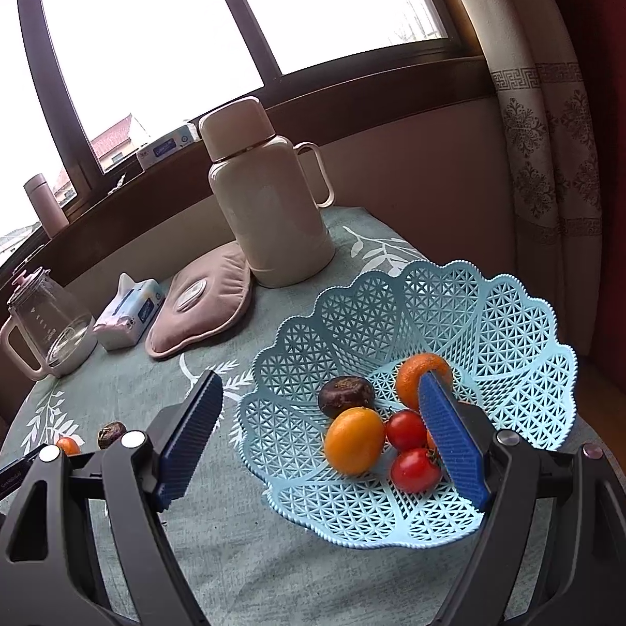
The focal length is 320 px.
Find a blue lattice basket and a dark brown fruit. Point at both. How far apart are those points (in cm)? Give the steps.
Blue lattice basket: at (495, 332), depth ~ 20.9 cm
Dark brown fruit: at (342, 393), depth ~ 20.9 cm
Gap in the image plane ~ 12.1 cm
Depth gap = 20.9 - 20.9 = 0.0 cm
Distance = sqrt(gap in the image plane**2 + depth gap**2) = sqrt(12.1**2 + 0.0**2) = 12.1 cm
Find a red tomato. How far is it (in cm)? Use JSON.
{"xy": [414, 470], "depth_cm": 15.3}
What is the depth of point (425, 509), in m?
0.136
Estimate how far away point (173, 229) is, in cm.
61.0
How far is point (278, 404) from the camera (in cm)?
22.0
